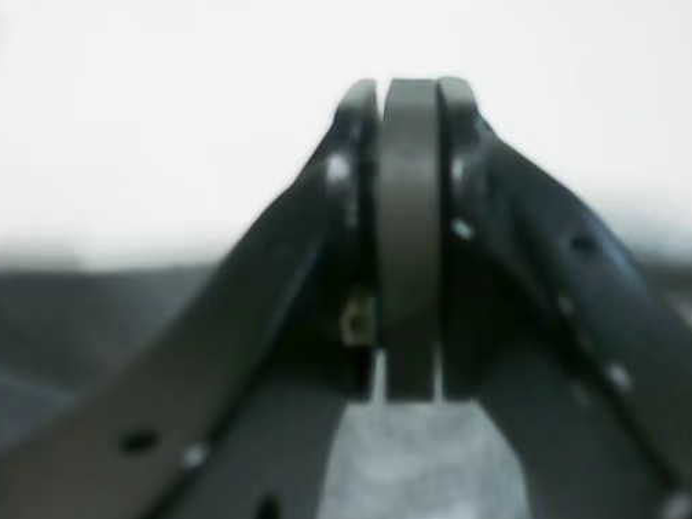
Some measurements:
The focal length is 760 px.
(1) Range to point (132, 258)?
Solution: 23.0 centimetres
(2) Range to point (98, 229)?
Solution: 22.9 centimetres
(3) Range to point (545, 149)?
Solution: 28.2 centimetres
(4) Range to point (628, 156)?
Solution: 29.7 centimetres
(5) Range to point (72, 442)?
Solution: 6.5 centimetres
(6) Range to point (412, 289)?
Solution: 9.6 centimetres
